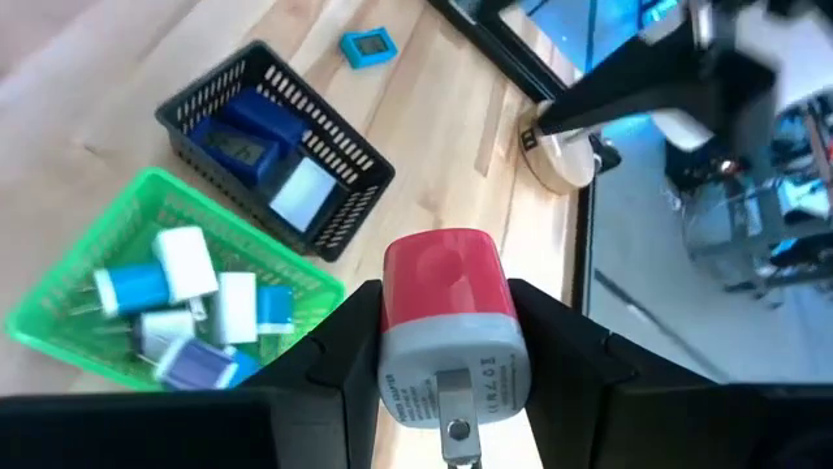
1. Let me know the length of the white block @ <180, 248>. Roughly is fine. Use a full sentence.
Along its longest axis, the white block @ <180, 248> measures 5 centimetres.
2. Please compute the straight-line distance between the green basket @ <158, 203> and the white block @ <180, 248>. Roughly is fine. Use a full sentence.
Taking depth into account, the green basket @ <158, 203> and the white block @ <180, 248> are 4 centimetres apart.
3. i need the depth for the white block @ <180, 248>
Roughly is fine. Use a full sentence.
The scene depth at the white block @ <180, 248> is 27 centimetres.
